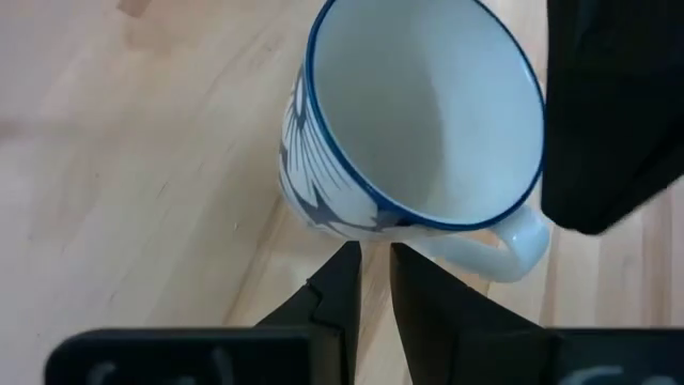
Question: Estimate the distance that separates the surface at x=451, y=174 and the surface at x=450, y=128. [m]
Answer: Best guess: 0.018 meters.

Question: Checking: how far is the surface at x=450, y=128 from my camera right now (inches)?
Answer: Roughly 5.2 inches.

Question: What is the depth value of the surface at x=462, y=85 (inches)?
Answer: It's about 5.0 inches away.

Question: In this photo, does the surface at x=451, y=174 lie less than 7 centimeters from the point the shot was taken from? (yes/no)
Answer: No

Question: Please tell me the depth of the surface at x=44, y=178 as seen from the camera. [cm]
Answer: The depth is 15.4 centimeters.

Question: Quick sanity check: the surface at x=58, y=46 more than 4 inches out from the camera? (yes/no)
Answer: Yes

